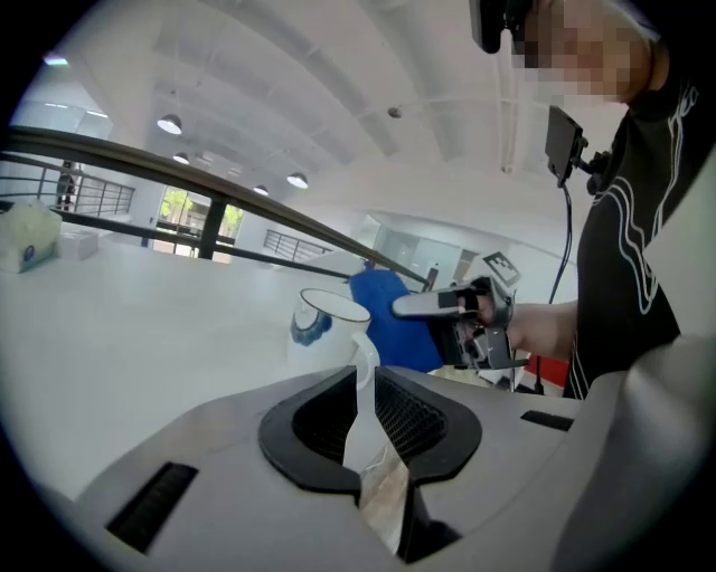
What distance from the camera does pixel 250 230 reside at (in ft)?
18.618

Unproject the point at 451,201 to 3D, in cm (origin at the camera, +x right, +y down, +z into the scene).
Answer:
(189.9, -178.9, 312.4)

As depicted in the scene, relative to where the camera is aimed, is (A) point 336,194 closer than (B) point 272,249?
Yes

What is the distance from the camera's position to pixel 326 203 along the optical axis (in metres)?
5.146

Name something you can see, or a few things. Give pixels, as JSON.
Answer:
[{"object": "mug", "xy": [321, 336]}]

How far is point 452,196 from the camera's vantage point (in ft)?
10.193

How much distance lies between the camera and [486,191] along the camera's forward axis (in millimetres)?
2717

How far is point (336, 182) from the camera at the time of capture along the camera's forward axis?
194.90 inches

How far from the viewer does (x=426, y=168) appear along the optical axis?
343.3 centimetres

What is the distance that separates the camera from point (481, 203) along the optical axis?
9.090ft

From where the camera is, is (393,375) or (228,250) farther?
(228,250)

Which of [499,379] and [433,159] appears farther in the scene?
[433,159]

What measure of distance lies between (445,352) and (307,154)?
6.364m

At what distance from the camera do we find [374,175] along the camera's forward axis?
4208 millimetres

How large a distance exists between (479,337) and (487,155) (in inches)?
171.05

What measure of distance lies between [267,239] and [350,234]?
3.994 m

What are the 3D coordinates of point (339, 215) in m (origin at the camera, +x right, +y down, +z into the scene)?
(-0.687, -2.190, 4.966)

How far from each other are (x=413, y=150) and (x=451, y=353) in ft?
16.328
